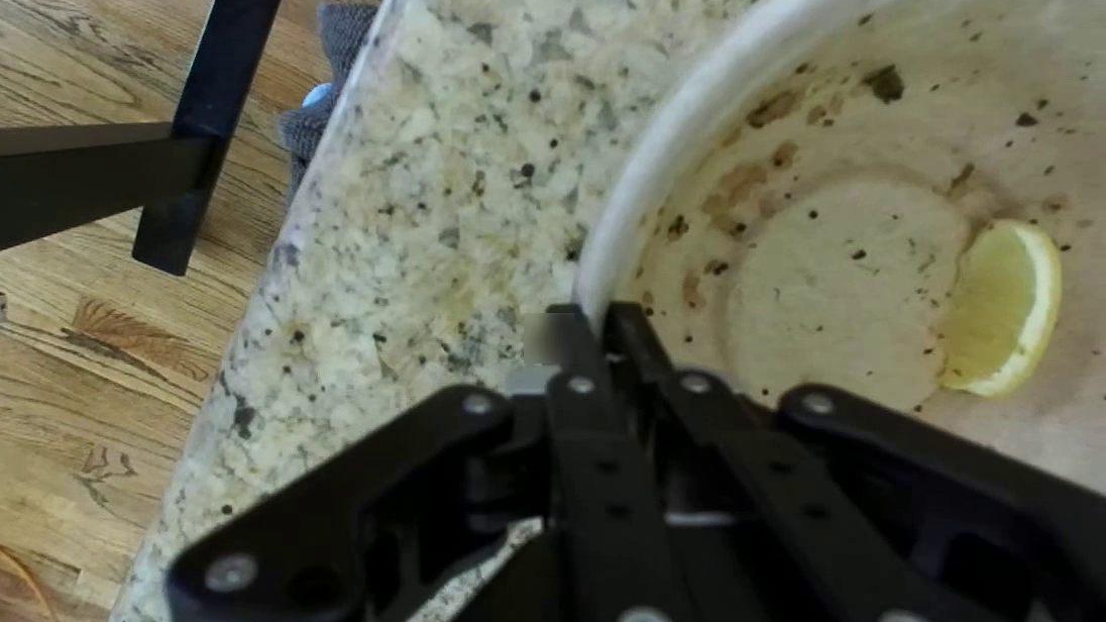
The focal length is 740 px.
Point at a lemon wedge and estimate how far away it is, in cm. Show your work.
Pixel: (1004, 308)
Opposite edges: (983, 396), (1022, 221)
Apparent size = √((1022 − 983)² + (396 − 221)²) = 179 px
Actual size ≈ 5.0 cm
Depth = focal length × actual size / apparent size = 740 × 5.0 / 179 = 20.7 cm
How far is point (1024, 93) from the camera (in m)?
0.184
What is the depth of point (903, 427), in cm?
11.4
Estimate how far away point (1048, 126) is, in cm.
18.9
